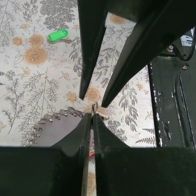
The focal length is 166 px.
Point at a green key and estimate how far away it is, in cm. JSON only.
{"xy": [58, 35], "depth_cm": 35.5}
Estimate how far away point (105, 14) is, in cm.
8.8
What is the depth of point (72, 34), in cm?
36.7
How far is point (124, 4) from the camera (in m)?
0.119
